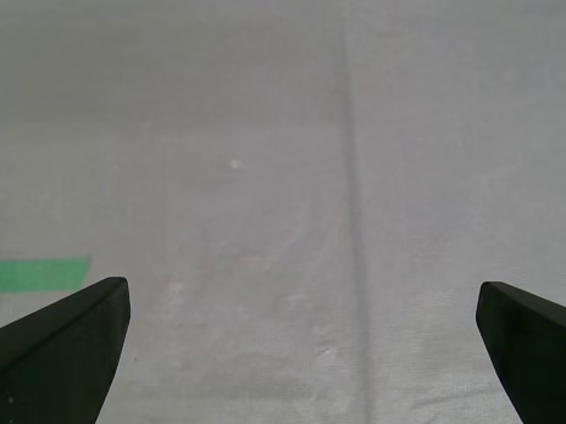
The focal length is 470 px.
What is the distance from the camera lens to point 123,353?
0.891 feet

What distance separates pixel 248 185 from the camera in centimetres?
28.4

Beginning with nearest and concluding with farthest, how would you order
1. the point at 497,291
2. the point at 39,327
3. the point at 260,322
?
the point at 39,327 → the point at 497,291 → the point at 260,322

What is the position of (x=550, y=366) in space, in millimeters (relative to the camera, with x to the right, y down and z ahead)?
(48, 27, 85)

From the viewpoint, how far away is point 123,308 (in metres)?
0.102

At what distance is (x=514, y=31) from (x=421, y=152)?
0.325 feet

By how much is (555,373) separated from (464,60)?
0.254m

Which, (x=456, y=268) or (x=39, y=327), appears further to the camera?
(x=456, y=268)

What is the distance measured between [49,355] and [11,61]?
0.905ft

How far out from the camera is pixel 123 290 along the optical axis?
4.02 inches

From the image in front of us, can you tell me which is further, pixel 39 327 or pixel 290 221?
pixel 290 221

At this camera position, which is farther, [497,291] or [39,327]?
[497,291]

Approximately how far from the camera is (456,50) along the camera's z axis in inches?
11.68

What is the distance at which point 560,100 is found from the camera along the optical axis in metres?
0.297

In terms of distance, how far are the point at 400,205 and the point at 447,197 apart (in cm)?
2.9

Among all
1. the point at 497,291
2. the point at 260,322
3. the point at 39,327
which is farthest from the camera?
the point at 260,322

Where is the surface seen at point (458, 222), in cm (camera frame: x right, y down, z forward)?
(10.6, 0.6, 28.9)

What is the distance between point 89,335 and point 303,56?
24.4 cm

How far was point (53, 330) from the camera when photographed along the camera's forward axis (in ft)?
0.244

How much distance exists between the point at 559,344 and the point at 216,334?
217 millimetres

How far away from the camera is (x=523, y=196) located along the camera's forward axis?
0.955ft

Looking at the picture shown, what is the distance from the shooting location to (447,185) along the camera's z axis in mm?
289

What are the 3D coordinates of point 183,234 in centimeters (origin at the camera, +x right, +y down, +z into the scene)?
(-5.9, 1.3, 28.0)
